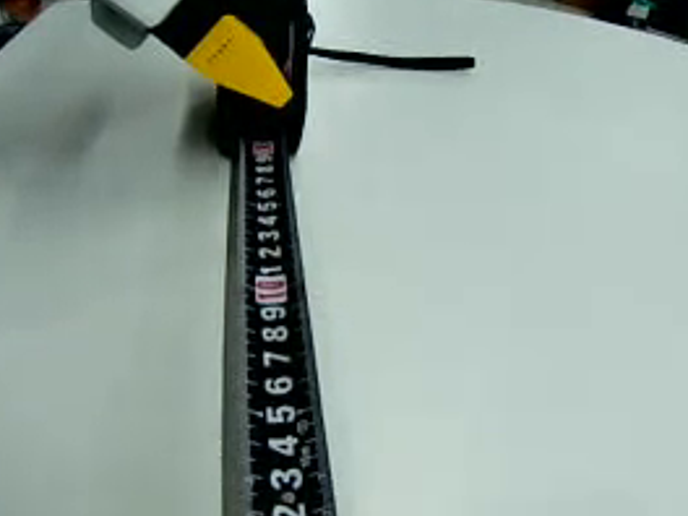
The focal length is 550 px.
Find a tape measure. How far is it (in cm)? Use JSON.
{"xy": [277, 470], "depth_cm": 13.5}
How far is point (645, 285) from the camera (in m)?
0.222
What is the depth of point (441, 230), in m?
0.237
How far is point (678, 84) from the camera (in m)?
0.450
